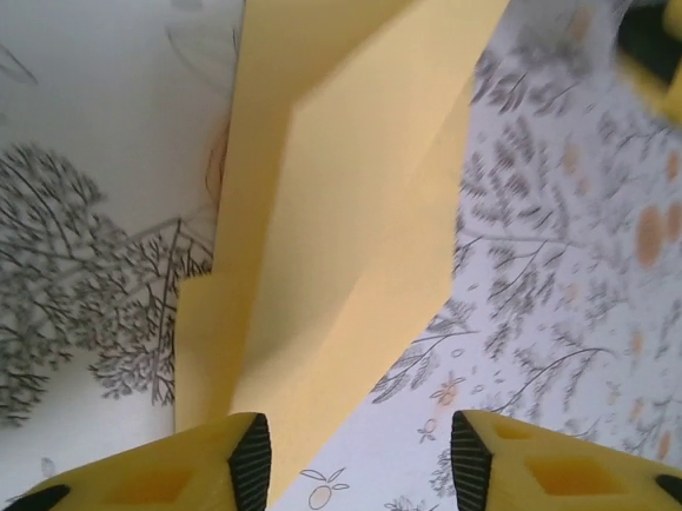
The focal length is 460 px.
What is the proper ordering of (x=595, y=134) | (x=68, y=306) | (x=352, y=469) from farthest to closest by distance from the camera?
1. (x=595, y=134)
2. (x=352, y=469)
3. (x=68, y=306)

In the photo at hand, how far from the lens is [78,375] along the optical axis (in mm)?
108

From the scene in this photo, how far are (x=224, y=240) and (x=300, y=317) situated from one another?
0.03 meters

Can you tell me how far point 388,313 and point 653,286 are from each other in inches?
9.01

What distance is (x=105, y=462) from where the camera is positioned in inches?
2.78

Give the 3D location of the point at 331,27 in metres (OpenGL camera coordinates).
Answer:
(-0.003, 0.066, -0.133)

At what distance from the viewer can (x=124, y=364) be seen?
0.371 feet

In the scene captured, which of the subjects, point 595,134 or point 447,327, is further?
point 595,134

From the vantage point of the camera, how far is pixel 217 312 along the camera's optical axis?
12.5 cm

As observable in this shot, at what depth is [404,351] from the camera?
16.7 cm

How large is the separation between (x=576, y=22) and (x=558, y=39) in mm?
18

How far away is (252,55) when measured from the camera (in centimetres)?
12.5

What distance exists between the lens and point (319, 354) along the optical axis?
143 mm

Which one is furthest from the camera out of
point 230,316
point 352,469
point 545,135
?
point 545,135

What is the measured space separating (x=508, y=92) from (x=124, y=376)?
0.18 metres

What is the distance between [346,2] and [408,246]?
80mm

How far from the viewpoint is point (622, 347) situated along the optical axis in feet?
0.89

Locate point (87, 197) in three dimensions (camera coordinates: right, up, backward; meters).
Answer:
(-0.058, 0.013, -0.106)

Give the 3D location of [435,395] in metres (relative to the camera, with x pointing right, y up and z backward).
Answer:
(0.037, -0.055, -0.178)

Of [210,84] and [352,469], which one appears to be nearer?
[210,84]

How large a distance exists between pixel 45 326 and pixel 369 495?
0.12 meters

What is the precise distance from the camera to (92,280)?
108mm

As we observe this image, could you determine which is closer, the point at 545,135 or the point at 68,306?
the point at 68,306
